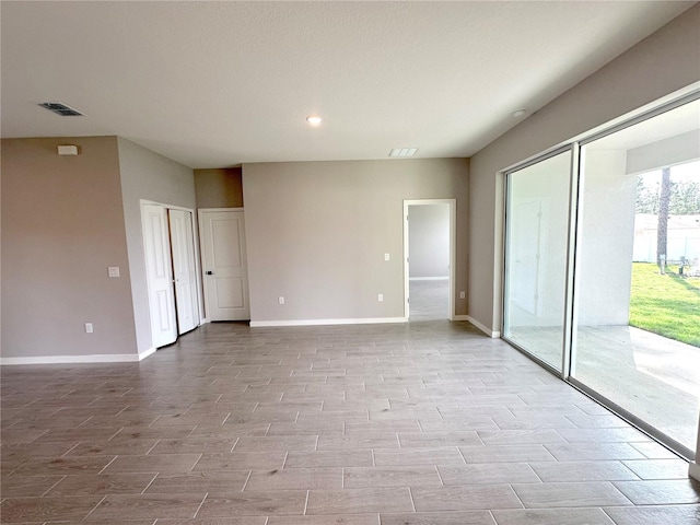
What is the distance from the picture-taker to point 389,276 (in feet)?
17.5

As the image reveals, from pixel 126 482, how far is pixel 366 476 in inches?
58.5

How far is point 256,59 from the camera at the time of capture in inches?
84.4

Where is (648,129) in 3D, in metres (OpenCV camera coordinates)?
(2.40, -1.07, 2.47)

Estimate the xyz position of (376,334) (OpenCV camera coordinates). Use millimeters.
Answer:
(414, 1106, 4730)

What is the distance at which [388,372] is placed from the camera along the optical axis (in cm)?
337

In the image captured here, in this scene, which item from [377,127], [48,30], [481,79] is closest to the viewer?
[48,30]

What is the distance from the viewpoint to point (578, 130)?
267cm

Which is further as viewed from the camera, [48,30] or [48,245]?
[48,245]

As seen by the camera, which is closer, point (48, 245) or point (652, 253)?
point (652, 253)

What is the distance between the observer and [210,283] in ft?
18.6

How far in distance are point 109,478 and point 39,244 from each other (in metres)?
3.32

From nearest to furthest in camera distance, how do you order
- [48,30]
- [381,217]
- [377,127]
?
1. [48,30]
2. [377,127]
3. [381,217]

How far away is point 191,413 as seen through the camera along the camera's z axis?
2.65 m

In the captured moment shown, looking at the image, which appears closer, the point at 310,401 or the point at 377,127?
the point at 310,401

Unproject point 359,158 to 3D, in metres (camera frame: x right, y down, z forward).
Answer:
(0.15, -1.70, 5.00)

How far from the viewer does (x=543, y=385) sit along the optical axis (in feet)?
9.81

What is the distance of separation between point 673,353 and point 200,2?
182 inches

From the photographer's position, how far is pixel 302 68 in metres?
2.27

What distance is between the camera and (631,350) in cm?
330

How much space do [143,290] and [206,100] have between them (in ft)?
8.82

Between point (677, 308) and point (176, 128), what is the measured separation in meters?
5.07

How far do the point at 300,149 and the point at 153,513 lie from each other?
159 inches
